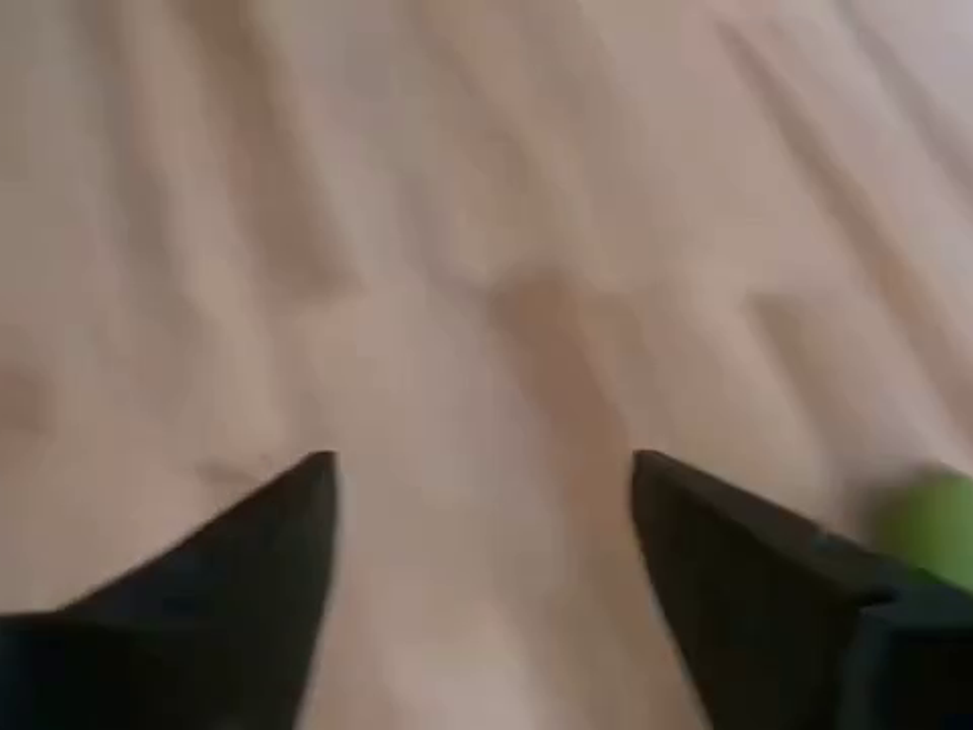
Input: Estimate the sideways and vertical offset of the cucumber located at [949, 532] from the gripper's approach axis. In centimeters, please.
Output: Right: 15.4 cm; down: 6.7 cm
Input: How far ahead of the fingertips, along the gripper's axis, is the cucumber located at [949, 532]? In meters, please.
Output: 0.081 m
